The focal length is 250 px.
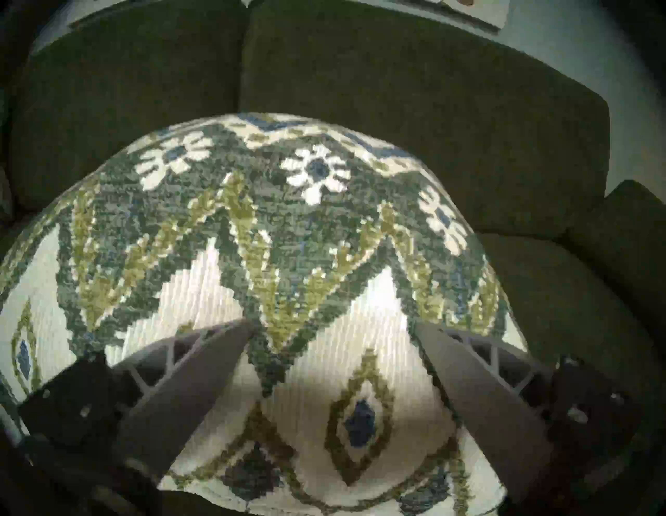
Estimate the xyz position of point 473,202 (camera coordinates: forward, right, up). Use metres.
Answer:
(0.528, 0.307, 0.123)

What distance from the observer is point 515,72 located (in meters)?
0.441

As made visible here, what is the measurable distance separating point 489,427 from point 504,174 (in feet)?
1.949

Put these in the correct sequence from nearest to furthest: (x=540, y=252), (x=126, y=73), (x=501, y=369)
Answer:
(x=501, y=369)
(x=126, y=73)
(x=540, y=252)

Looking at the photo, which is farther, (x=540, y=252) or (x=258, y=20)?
(x=540, y=252)

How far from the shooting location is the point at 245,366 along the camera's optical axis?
0.102 metres

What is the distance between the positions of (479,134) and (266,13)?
0.478 meters

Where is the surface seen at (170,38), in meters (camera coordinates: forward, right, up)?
(0.353, -0.292, 0.398)

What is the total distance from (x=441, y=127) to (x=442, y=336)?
1.622ft

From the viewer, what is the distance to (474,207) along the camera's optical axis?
0.534 m

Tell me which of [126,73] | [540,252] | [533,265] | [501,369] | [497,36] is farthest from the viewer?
[497,36]

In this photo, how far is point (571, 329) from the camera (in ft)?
1.091

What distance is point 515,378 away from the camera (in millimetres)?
69

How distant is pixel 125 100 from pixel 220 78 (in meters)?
0.182

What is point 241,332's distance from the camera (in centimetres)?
10.1

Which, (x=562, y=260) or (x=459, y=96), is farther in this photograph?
(x=562, y=260)

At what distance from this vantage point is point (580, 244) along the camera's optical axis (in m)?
0.548

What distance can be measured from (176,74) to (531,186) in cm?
76.0

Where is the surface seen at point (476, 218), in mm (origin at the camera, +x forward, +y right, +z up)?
(547, 326, 93)

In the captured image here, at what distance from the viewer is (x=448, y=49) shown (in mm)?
422

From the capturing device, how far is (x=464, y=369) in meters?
0.080

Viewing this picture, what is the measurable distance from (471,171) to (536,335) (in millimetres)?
339

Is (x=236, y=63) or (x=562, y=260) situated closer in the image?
(x=236, y=63)
